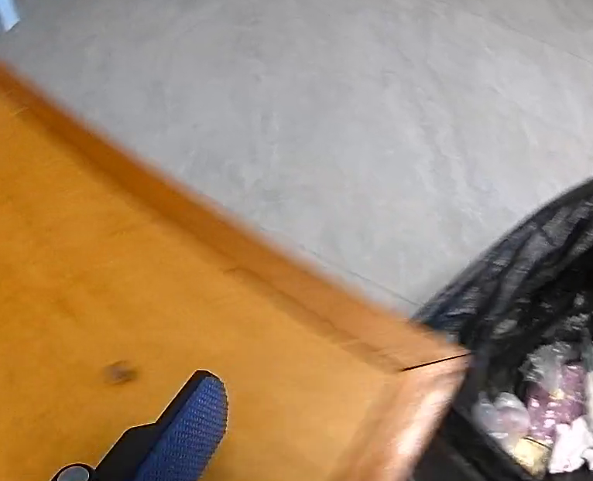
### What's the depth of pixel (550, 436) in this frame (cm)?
46 cm

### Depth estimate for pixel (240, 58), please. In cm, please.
91 cm

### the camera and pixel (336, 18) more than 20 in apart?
yep

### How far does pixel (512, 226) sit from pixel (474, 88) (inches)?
12 in

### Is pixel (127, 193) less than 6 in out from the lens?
nope

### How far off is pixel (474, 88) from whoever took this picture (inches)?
32 in

